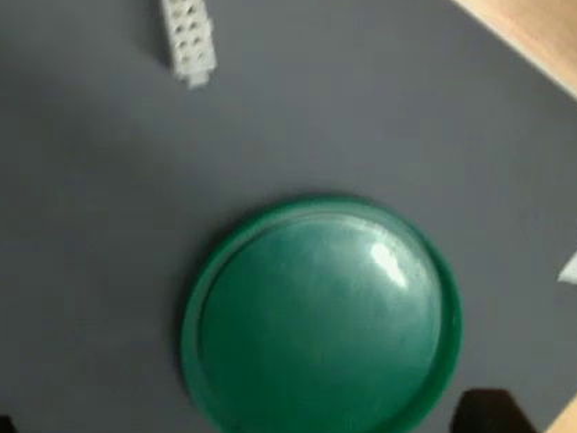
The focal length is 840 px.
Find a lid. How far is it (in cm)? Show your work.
Location: (321, 326)
Edges: (206, 262), (437, 401)
Apparent size = √((437 - 206)² + (401 - 262)²) = 270 px
Real size ≈ 8.8 cm
Depth = focal length · real size / apparent size = 840 · 8.8 / 270 = 27.4 cm
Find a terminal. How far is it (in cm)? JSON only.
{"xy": [185, 29], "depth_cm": 22.6}
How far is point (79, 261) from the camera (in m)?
0.258
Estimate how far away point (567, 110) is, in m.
0.262
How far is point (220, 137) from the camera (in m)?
0.253
